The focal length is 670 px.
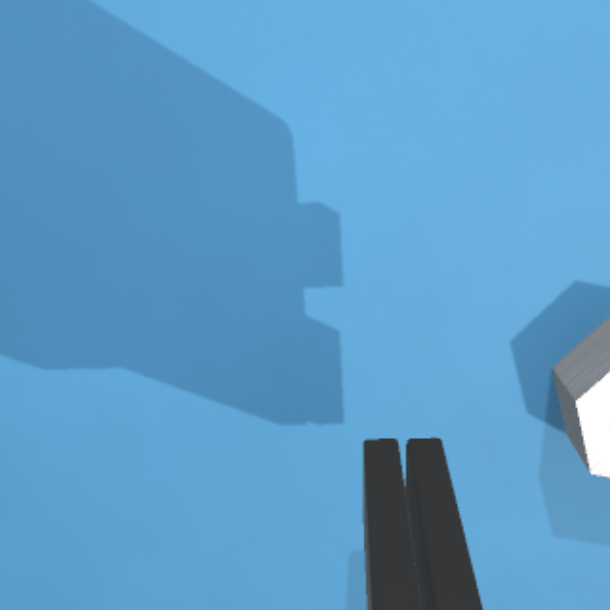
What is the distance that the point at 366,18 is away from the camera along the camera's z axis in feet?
0.416

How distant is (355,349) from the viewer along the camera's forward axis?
148 mm

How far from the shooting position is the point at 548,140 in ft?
0.433

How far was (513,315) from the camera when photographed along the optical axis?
14.4 cm

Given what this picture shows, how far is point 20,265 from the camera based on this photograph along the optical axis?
146 millimetres

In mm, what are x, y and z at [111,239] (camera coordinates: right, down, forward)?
(-39, -13, 143)

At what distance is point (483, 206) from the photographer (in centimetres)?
13.7

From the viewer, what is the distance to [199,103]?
0.437ft

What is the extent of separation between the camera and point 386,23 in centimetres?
12.7

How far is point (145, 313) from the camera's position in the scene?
148 mm
